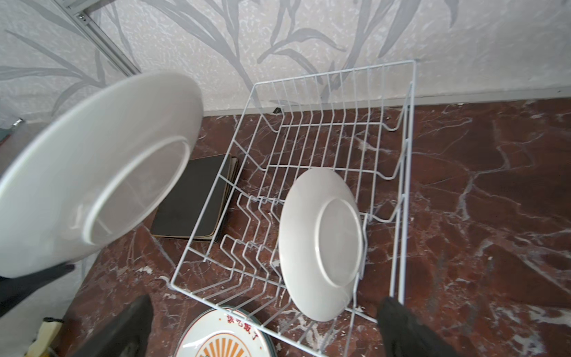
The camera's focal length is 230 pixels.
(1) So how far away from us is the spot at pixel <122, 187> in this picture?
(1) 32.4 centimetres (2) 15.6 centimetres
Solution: 2
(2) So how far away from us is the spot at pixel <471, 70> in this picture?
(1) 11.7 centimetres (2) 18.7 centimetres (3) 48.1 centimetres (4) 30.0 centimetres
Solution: 3
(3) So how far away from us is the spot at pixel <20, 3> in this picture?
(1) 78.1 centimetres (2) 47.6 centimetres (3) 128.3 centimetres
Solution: 2
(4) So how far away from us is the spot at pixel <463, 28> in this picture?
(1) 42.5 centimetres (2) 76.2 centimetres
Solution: 1
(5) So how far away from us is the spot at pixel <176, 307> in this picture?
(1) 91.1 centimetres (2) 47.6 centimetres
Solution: 2
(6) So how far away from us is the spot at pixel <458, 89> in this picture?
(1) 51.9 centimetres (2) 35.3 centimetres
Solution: 1
